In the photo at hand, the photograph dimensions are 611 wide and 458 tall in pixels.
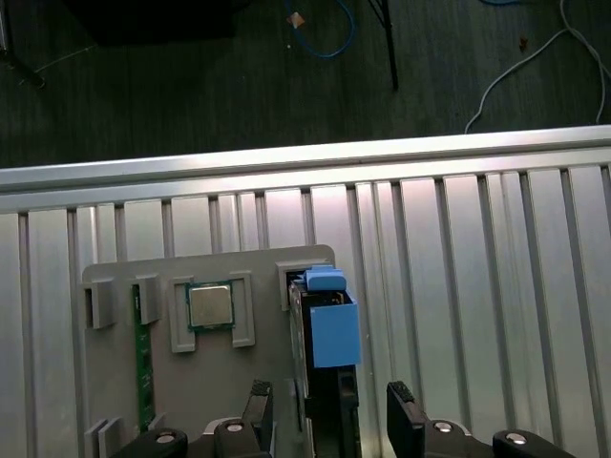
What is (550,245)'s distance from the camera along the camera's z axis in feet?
1.103

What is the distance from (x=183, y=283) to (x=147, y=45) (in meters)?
1.135

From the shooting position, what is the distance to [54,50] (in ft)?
3.751

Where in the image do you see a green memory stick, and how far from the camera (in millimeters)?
[144, 363], 287 millimeters

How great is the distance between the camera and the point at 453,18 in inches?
48.63

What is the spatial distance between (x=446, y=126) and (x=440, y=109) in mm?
59

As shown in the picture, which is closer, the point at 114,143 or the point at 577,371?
the point at 577,371

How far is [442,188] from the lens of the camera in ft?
1.113

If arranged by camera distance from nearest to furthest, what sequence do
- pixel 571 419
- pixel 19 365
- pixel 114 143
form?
1. pixel 19 365
2. pixel 571 419
3. pixel 114 143

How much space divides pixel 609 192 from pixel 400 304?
22.4cm

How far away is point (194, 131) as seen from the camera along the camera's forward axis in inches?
45.02

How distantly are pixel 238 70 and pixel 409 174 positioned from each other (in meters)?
1.000

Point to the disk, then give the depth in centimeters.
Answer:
(325, 334), 16.2 centimeters

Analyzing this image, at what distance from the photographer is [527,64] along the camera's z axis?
4.057ft

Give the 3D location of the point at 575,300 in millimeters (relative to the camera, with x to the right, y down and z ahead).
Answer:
(240, 60, 333)

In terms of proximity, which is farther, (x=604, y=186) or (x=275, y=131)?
(x=275, y=131)

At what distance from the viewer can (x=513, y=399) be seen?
32.3 centimetres

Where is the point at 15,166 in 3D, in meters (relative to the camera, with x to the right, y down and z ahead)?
(-0.862, -0.199, 1.109)

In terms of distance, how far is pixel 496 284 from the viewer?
1.088 ft
